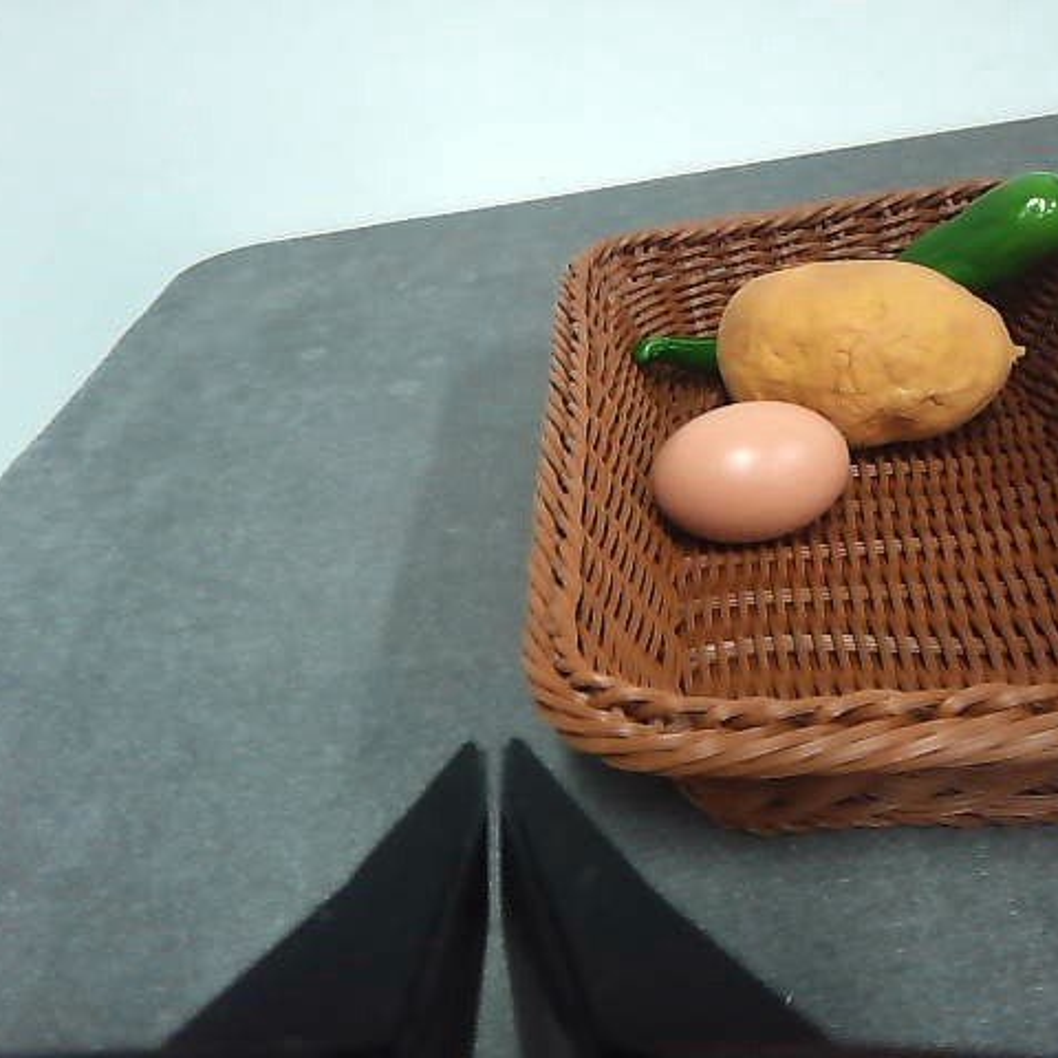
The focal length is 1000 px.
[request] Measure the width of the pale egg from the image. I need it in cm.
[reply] 5.9 cm
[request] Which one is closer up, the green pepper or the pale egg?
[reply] the pale egg
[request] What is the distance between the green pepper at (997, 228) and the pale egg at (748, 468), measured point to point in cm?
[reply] 14.5 cm
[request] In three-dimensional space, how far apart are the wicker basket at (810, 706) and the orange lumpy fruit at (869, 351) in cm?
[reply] 16.2 cm
